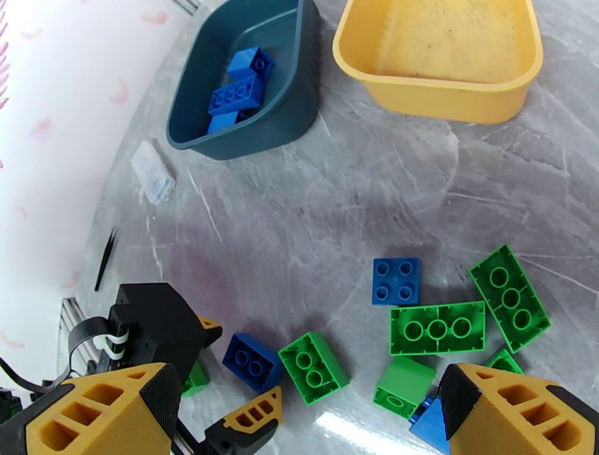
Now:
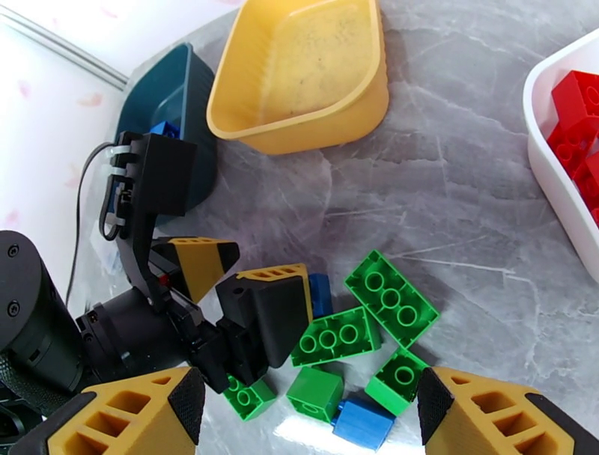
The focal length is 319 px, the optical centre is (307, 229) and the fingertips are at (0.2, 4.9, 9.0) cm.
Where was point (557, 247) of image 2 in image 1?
out of view
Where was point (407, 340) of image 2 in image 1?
[517, 345]
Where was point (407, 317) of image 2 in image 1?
[521, 321]
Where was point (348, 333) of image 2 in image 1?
[461, 327]
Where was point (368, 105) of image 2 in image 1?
[515, 97]
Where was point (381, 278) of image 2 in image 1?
[506, 275]
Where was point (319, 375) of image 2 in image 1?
[415, 367]
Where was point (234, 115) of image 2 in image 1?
[356, 56]
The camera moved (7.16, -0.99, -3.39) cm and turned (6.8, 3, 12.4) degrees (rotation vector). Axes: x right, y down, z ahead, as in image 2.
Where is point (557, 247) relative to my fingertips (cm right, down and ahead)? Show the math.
Same point in image 1: out of view, so can't triangulate
Depth by eye ~ 16.3 cm
Right of the camera ~ 17.2 cm
Down from the camera ~ 1.2 cm
From the fingertips = (right, down, depth) - fingertips = (17.2, 1.2, 16.3) - (0.2, 4.9, 9.0) = (17.0, -3.7, 7.3) cm
Between the fingers? no
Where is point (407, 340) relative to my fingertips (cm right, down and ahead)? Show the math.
Same point in image 1: (517, 345)
Lens distortion: too large to triangulate
Depth by eye ~ 18.5 cm
Right of the camera ~ 6.4 cm
Down from the camera ~ 7.1 cm
From the fingertips = (right, down, depth) - fingertips = (6.4, 7.1, 18.5) - (0.2, 4.9, 9.0) = (6.2, 2.2, 9.5) cm
Between the fingers? no
